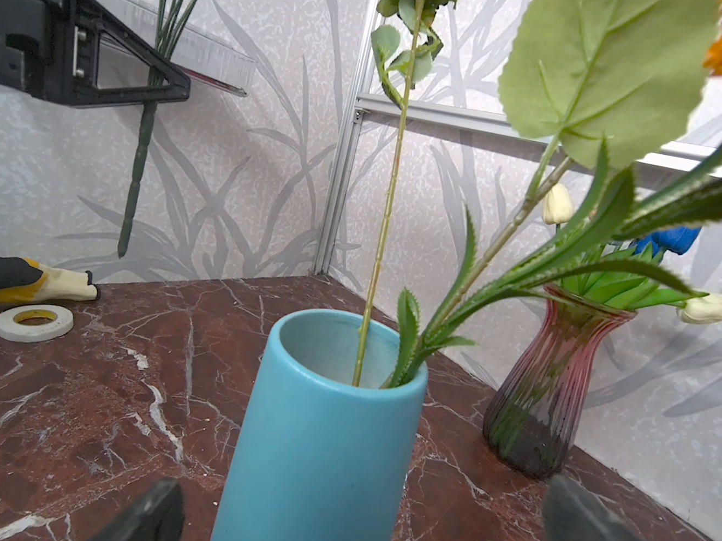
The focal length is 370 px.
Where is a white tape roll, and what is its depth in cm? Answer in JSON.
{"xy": [18, 332], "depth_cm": 42.9}
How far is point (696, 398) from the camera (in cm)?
47.8
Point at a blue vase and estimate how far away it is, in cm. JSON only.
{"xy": [323, 452], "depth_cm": 13.4}
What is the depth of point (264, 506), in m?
0.143
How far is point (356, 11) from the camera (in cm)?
79.8
